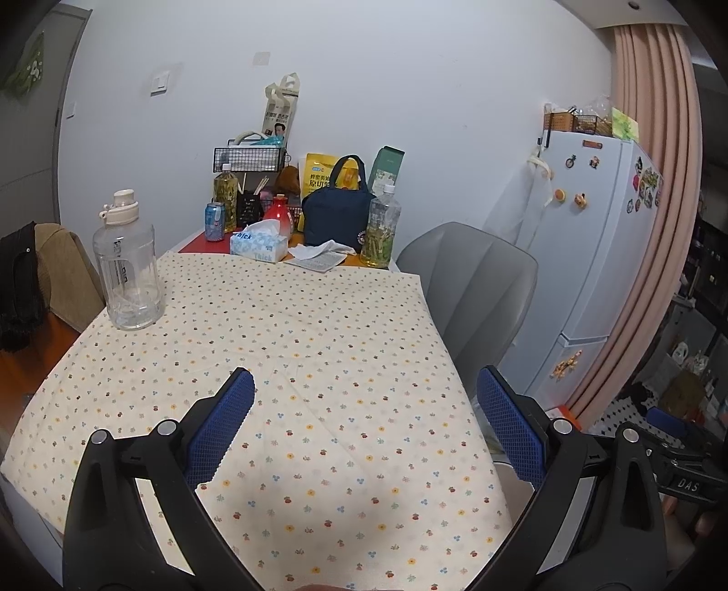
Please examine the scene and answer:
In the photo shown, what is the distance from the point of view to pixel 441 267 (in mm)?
885

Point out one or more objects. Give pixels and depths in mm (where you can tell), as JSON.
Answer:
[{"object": "dotted tablecloth", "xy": [282, 345], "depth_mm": 426}, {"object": "clear water jug", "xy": [127, 268]}]

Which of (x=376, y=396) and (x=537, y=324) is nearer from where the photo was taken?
(x=376, y=396)

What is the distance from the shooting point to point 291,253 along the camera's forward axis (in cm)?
76.9

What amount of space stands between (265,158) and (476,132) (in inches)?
34.99

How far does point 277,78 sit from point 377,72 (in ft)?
1.306

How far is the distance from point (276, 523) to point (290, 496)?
35mm

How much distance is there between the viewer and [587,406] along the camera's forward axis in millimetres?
1065

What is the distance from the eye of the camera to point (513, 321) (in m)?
0.628

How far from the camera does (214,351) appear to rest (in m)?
0.376

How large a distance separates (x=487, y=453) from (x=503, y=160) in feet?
4.074

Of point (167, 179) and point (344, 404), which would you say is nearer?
point (344, 404)

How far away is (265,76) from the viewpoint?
2.663 ft

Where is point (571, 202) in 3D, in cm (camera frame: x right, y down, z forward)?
(87.2, -37.3, 89.1)

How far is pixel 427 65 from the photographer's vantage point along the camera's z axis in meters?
0.866

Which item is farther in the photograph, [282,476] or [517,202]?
[517,202]

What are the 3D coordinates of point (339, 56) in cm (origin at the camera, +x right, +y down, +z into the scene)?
(-9.5, -92.7, 81.5)

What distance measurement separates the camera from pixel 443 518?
8.38 inches
